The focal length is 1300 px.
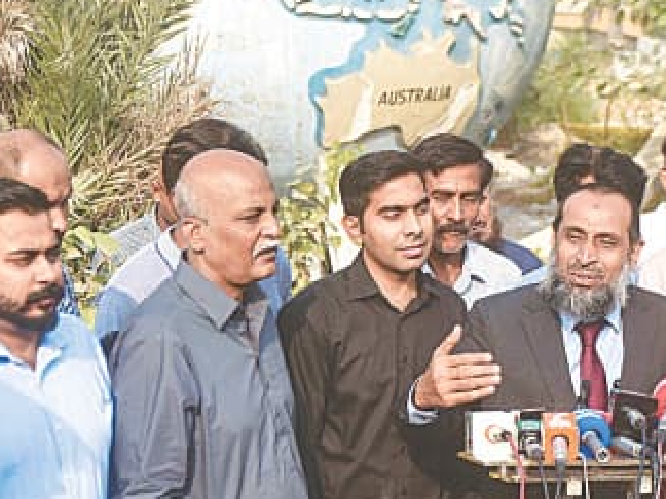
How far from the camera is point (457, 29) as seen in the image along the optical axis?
795 centimetres

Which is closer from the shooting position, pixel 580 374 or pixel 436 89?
pixel 580 374

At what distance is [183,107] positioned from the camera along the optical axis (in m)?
6.91

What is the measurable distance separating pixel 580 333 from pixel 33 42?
3.91m

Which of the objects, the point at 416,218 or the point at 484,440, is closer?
the point at 484,440

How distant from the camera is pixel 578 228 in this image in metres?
3.38

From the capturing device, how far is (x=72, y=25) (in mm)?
6462

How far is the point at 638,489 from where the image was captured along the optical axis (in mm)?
2893

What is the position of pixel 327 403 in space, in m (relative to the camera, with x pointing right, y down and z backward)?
(-0.01, 0.41, -3.48)

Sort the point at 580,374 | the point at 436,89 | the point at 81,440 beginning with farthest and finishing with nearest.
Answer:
the point at 436,89 > the point at 580,374 > the point at 81,440

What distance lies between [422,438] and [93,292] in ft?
9.76

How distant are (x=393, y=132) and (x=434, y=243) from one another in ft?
11.5

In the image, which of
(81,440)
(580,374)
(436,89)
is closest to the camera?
(81,440)

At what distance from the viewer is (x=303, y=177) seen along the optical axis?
799 centimetres

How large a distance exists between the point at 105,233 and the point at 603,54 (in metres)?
4.94

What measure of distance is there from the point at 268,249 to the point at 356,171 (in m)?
0.57

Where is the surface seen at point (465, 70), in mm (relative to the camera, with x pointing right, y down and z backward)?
(833, -1125, -8122)

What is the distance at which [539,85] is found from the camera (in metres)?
15.9

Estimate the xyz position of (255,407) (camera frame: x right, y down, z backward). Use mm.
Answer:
(-179, 365, -3026)

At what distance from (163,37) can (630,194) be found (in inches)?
143

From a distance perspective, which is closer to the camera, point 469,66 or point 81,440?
point 81,440

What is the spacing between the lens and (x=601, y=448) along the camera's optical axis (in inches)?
116

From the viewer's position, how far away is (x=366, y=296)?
3.55 metres
